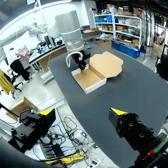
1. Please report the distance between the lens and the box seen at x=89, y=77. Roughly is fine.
0.49 m.
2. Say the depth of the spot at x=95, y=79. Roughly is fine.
0.47 m.
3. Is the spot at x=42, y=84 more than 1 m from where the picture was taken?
Yes.
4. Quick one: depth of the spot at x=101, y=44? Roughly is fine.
1.92 m.
